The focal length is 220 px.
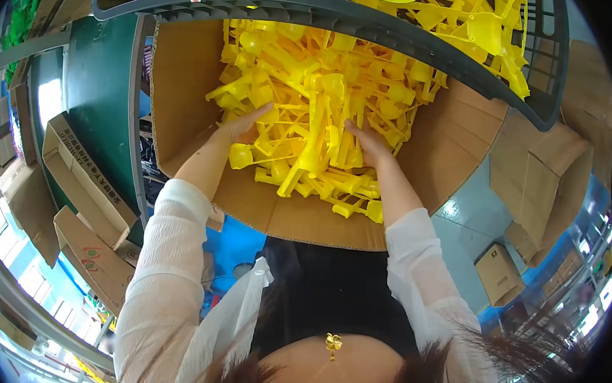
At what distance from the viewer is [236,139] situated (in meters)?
0.42

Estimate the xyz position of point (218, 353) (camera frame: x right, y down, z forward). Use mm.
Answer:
(-68, 130, 132)

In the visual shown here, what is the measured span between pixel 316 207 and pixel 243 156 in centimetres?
19.2

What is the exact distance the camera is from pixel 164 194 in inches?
10.51

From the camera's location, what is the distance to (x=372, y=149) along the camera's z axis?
1.369 feet

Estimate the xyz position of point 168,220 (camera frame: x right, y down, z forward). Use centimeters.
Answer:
(-17.5, 3.8, 24.2)

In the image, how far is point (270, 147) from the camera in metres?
0.43

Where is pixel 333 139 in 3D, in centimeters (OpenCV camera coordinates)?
(4.8, -8.7, 37.0)

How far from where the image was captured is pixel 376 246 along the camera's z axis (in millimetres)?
428

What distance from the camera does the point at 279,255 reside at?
470 mm

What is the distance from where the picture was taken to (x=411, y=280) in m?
0.24

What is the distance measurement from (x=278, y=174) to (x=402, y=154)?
0.34 meters

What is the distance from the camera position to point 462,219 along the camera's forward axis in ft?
4.02

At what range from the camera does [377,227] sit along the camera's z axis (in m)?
0.47

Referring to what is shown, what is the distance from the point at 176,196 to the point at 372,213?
40.6 centimetres

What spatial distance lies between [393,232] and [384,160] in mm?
141
